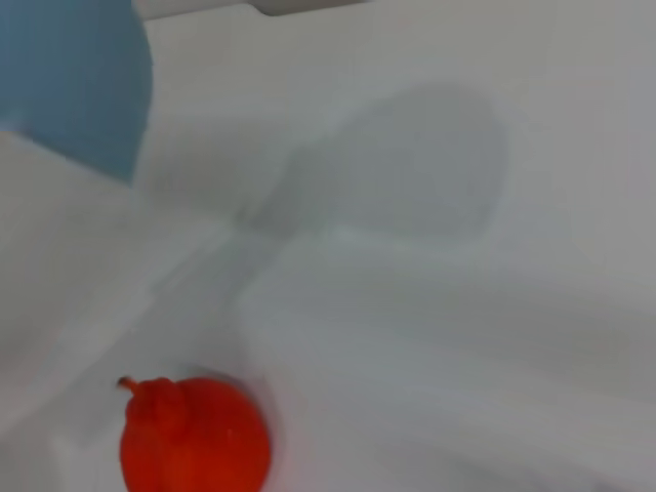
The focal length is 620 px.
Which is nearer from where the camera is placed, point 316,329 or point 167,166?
point 316,329

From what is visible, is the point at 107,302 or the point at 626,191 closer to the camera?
the point at 626,191

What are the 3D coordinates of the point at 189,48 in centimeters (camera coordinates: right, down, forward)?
(-14.0, -19.1, 60.0)

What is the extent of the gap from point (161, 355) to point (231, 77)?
0.819ft

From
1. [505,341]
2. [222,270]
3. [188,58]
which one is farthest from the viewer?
[188,58]

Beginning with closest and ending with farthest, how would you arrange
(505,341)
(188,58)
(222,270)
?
(505,341), (222,270), (188,58)

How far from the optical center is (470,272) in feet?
1.05

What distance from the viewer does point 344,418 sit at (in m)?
0.32

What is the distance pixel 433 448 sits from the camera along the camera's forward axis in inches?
11.37

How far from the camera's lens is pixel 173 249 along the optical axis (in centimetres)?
46.5

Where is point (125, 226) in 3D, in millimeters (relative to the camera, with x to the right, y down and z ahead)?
(-173, -18, 515)

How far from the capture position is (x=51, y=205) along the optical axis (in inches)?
23.58

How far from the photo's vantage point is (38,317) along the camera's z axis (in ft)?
1.70

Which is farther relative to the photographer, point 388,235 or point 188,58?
point 188,58

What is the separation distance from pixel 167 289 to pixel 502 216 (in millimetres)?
245

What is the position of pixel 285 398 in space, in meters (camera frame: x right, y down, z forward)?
(-0.028, 0.084, 0.347)

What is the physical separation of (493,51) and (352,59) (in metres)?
0.11

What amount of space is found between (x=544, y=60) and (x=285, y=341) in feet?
0.73

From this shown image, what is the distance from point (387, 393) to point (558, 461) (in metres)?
0.09

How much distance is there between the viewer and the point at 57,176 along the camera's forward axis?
2.035 feet

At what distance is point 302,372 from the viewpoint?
34.9 cm

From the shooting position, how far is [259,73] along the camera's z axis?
51.4 centimetres

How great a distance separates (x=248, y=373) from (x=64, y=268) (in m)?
0.25
